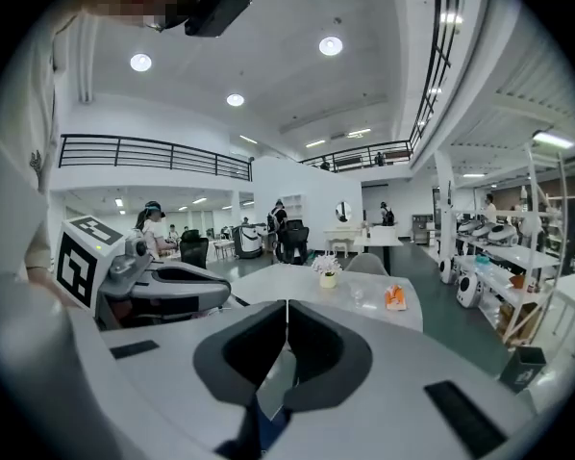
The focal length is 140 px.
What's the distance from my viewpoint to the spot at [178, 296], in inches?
It's about 4.5 in away.

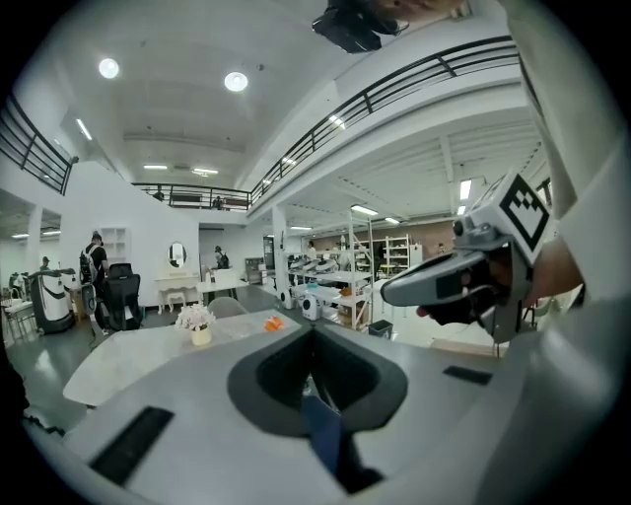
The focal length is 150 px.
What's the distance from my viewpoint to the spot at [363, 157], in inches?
It's about 66.5 in away.

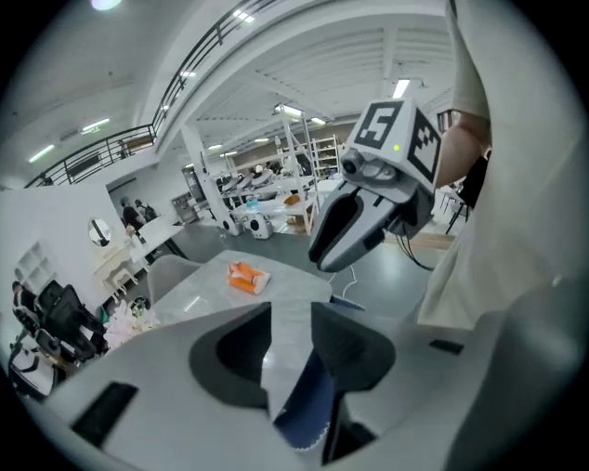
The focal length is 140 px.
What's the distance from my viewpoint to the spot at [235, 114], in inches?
It's about 112.0 in away.

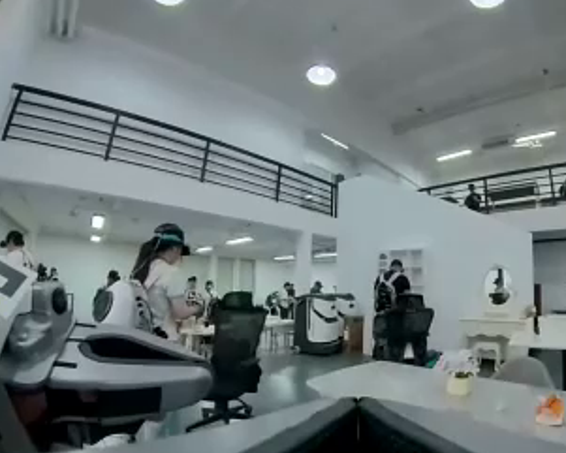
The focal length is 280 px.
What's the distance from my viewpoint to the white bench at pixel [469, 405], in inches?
It's about 31.2 in away.

